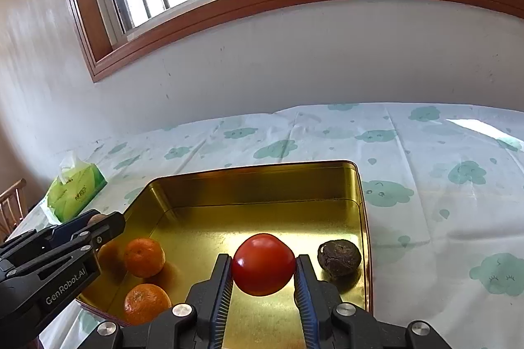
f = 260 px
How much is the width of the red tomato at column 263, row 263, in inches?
The red tomato at column 263, row 263: about 1.1 in.
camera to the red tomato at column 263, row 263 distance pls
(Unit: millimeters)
106 mm or so.
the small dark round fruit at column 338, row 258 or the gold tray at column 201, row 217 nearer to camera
The small dark round fruit, it seems.
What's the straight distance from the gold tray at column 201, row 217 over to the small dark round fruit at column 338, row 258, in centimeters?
Straight line: 17.1 cm.
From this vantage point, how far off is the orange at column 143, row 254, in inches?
8.5 in or so.
